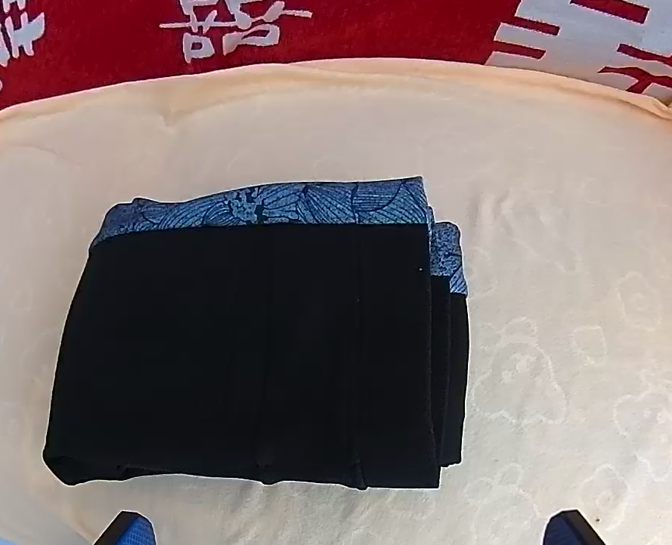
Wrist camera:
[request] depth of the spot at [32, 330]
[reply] 16.8 inches.
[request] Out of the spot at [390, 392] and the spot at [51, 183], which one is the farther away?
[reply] My answer is the spot at [51, 183].
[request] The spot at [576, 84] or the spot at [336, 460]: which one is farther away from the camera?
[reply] The farther one is the spot at [576, 84].
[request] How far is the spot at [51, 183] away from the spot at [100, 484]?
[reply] Close to 14.7 inches.
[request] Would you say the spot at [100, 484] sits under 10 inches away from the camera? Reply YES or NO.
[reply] NO.
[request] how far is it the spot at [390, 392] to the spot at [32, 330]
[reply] The distance is about 15.5 inches.
